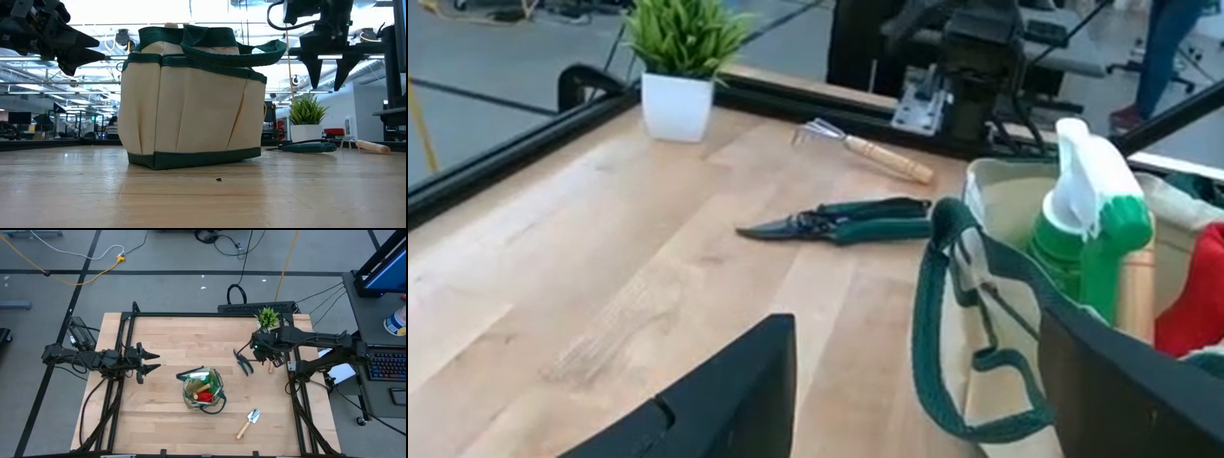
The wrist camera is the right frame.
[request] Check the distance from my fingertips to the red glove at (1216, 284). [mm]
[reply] 237 millimetres
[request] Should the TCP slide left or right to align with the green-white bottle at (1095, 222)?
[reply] right
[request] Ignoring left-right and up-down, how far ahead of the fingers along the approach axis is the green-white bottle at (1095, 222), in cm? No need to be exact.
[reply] 12 centimetres
